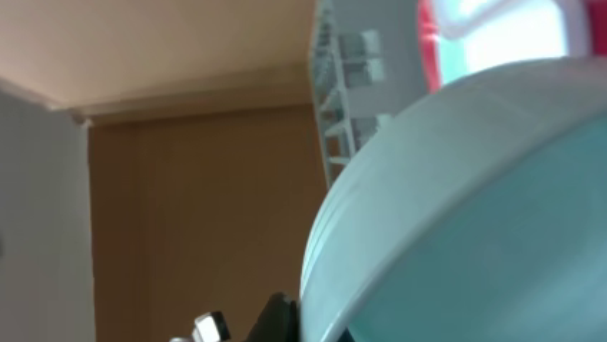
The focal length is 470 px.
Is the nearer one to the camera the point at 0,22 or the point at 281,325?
the point at 281,325

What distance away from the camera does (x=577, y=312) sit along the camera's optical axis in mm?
141

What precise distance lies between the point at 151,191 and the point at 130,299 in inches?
11.38

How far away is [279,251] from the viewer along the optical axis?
123.9 cm

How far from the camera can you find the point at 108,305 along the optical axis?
1.237 metres

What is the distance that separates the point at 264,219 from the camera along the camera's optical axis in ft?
4.100

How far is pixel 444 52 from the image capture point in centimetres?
39.5

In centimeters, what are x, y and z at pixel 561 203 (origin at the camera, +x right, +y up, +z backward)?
(7.5, -0.9, -13.5)

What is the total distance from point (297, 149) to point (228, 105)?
22.2cm

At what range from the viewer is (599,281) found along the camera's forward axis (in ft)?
0.454

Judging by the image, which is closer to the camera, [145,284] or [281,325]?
[281,325]

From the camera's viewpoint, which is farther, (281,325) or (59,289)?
(59,289)

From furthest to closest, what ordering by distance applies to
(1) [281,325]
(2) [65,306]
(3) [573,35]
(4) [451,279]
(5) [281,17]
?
(2) [65,306] > (5) [281,17] > (3) [573,35] > (4) [451,279] > (1) [281,325]

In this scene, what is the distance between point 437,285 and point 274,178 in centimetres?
112.7

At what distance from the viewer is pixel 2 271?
254.2 cm

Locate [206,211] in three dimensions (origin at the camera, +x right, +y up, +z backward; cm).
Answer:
(-26.0, -10.6, -125.8)

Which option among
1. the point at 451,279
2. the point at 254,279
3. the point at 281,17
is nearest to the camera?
the point at 451,279

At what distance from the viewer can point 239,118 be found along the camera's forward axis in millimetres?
1285

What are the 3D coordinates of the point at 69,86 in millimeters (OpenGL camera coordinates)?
(-523, 189, -1020)

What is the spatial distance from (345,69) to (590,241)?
399 millimetres

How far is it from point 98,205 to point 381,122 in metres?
1.000

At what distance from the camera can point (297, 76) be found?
1.183 metres

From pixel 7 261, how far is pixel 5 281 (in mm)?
107
